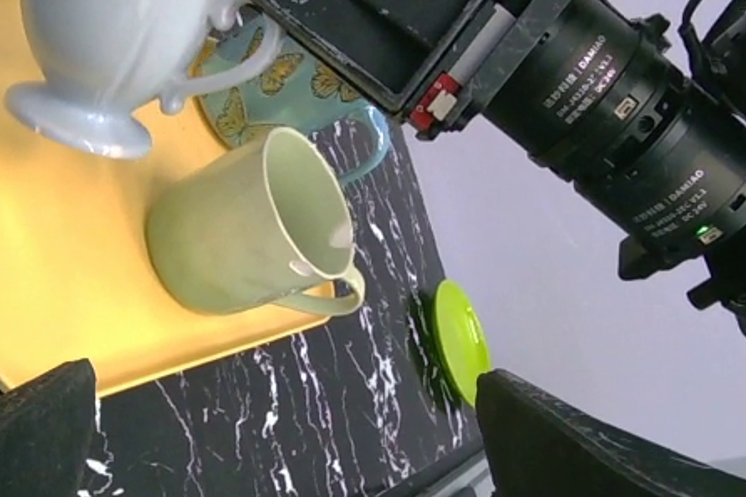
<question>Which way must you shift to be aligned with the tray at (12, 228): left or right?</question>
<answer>Left, judging by the image.</answer>
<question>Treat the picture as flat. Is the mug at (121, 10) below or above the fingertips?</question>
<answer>The mug at (121, 10) appears above the fingertips in the picture.</answer>
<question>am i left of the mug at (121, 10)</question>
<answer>No.</answer>
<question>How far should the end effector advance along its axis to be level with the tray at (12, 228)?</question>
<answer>About 13.2 centimeters.</answer>
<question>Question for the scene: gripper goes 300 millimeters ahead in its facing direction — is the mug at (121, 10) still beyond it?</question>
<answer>No.</answer>
